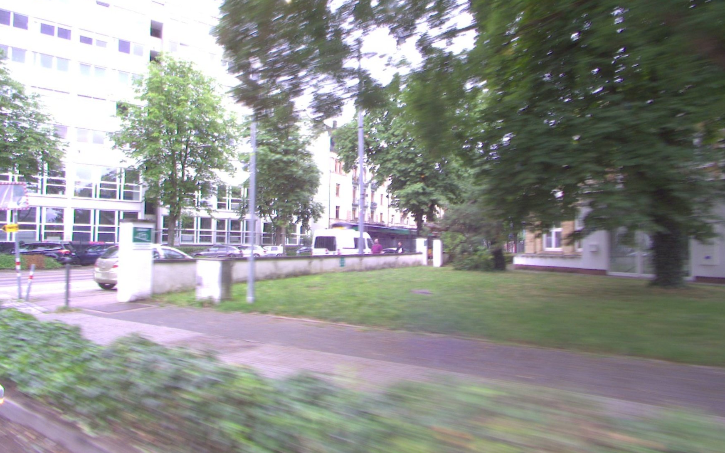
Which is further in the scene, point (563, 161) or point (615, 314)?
point (563, 161)

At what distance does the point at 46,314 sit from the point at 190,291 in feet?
10.5

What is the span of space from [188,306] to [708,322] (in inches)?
378

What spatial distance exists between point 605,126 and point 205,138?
1220 inches

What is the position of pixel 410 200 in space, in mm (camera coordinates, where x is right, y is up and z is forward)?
(3436, 1778, 29207)

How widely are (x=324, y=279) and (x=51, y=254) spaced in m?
20.5

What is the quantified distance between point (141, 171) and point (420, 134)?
33.0 metres

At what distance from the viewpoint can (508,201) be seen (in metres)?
10.2

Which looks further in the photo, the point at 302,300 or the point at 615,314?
the point at 302,300

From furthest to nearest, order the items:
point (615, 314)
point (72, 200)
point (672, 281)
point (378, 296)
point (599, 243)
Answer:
point (72, 200) → point (599, 243) → point (672, 281) → point (378, 296) → point (615, 314)

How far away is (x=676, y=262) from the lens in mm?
11909

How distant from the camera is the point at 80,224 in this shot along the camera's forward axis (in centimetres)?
3525

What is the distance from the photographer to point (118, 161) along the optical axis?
121 ft

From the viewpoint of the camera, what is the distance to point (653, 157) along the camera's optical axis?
27.3 ft

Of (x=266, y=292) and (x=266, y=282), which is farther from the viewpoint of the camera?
(x=266, y=282)

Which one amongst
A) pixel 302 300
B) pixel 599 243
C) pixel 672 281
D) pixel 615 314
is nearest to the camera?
pixel 615 314

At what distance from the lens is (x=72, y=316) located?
7.61 m

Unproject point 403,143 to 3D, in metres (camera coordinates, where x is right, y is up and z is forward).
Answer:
(3.04, 5.96, 30.57)

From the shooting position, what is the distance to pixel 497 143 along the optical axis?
36.0 feet

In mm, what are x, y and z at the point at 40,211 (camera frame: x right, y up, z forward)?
(-26502, 1188, 33807)

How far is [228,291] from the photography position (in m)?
8.99

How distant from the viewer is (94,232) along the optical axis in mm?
35811

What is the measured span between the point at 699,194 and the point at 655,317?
13.4 feet
